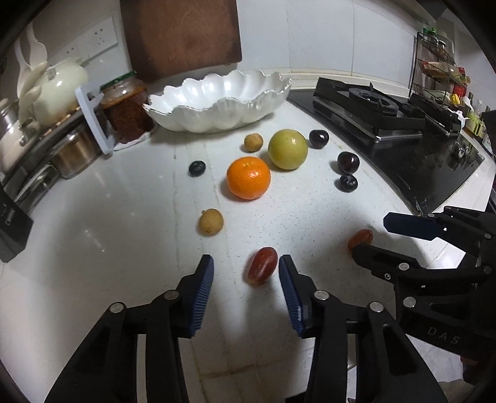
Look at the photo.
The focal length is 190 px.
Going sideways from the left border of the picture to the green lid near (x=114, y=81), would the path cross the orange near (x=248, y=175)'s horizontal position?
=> No
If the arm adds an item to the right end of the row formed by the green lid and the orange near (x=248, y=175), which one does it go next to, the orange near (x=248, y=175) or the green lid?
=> The orange
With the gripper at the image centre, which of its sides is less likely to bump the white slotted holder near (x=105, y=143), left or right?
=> Right
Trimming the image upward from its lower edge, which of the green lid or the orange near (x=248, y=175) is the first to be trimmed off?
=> The orange
